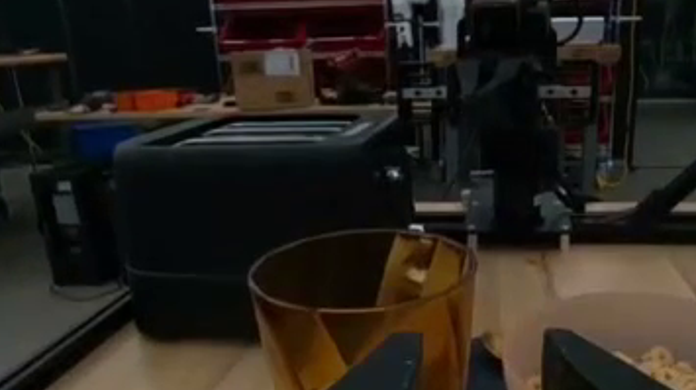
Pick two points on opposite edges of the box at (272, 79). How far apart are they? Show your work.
True span ≈ 34.1 cm
Opposite edges: (233, 82), (312, 77)
Apparent span = √((312 - 233)² + (82 - 77)²) = 79 px
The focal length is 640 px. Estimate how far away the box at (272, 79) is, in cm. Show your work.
Depth = focal length · true span / apparent span = 640 · 34.1 / 79 = 276.3 cm
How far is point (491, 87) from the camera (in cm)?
53.0
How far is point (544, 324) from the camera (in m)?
0.448
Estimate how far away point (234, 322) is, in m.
0.537
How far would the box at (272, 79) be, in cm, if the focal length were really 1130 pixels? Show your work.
Depth = focal length · true span / apparent span = 1130 · 34.1 / 79 = 487.8 cm
